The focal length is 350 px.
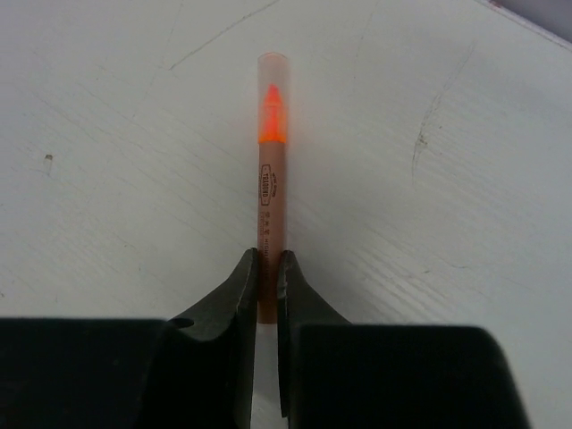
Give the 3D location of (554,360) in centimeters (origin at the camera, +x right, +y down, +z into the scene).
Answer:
(10.6, 5.6, 13.7)

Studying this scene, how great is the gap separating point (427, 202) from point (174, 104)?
0.122 m

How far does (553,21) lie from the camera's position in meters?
0.148

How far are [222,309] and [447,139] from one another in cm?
12.0

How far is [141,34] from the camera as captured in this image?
167 millimetres

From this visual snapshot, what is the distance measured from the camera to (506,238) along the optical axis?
0.143 m

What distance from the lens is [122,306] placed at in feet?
0.514

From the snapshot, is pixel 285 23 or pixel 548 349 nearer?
pixel 548 349

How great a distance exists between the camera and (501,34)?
0.150 meters

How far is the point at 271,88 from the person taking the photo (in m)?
0.154

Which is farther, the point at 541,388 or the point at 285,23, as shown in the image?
the point at 285,23

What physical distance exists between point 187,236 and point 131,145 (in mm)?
51

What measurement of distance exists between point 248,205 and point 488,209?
3.98 inches

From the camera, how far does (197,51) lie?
0.536ft

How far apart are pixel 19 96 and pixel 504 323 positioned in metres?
0.245

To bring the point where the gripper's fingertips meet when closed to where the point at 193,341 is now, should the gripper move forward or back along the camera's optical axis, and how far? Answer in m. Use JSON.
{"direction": "back", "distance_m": 0.105}

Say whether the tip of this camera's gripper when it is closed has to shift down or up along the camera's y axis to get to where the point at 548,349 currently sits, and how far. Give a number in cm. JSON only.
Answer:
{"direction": "down", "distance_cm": 3.5}

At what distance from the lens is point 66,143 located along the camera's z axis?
16.6 cm

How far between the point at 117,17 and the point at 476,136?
0.177m

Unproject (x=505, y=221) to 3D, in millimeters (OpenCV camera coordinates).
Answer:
(91, 1, 143)

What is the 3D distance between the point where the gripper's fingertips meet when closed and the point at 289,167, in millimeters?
41

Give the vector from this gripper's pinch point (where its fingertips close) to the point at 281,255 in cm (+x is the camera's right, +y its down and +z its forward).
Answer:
(0.4, -0.2, -0.3)

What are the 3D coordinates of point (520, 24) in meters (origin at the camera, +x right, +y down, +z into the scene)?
(0.101, -0.084, 0.150)

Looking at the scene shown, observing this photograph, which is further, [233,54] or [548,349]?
[233,54]

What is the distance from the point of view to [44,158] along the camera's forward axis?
167mm
